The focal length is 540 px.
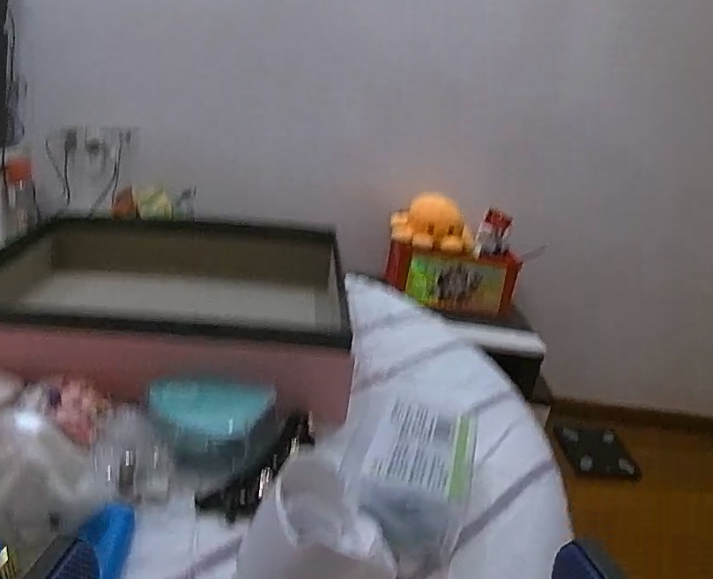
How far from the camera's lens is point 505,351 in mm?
1252

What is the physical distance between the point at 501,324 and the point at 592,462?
0.561 m

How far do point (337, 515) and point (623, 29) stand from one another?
5.412ft

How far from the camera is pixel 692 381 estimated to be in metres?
1.737

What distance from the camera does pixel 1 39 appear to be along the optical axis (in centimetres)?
116.5

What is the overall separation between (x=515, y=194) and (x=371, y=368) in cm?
126.2

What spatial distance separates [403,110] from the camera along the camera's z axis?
1420 mm

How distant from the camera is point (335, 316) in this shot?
1.137 feet

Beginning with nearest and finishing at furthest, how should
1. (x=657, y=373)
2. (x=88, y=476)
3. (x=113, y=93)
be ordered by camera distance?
(x=88, y=476)
(x=113, y=93)
(x=657, y=373)

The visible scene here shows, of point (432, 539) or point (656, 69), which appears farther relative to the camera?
point (656, 69)

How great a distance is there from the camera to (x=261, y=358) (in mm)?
288

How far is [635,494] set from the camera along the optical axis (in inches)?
54.32

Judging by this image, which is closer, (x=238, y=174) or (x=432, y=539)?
(x=432, y=539)

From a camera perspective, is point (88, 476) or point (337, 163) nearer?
point (88, 476)

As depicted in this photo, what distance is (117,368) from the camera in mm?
281

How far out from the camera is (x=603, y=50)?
4.477 ft

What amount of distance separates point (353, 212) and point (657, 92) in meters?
1.015

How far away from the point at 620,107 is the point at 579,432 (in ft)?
3.389

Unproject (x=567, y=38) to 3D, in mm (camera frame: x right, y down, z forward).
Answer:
(595, -736, 1353)

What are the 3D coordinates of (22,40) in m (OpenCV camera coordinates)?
(-0.946, -0.789, 1.268)

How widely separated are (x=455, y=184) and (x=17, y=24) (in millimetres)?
1375

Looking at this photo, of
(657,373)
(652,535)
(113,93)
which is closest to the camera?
(652,535)

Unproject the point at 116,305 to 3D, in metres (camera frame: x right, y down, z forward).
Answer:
(-0.194, 0.008, 0.415)
